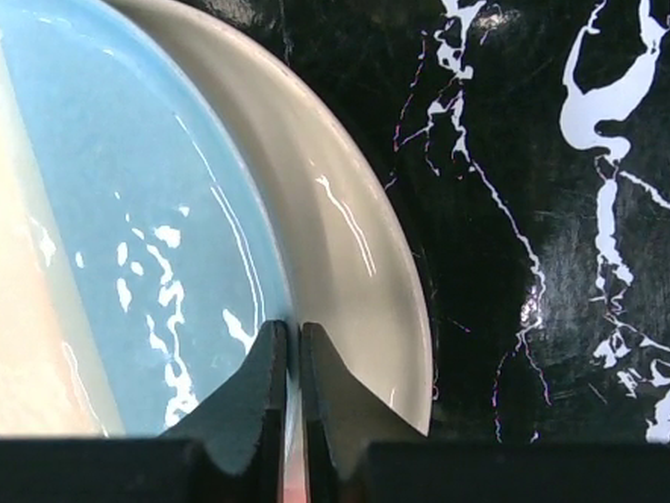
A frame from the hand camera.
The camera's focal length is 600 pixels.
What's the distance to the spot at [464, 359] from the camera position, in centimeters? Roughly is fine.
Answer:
16 cm
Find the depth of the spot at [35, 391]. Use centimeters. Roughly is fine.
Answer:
17 cm
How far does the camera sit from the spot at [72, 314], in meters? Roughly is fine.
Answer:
0.17 m
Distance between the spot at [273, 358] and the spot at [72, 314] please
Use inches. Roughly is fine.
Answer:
3 in
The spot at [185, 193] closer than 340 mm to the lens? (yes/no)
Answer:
Yes
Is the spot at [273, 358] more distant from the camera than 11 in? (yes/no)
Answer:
No
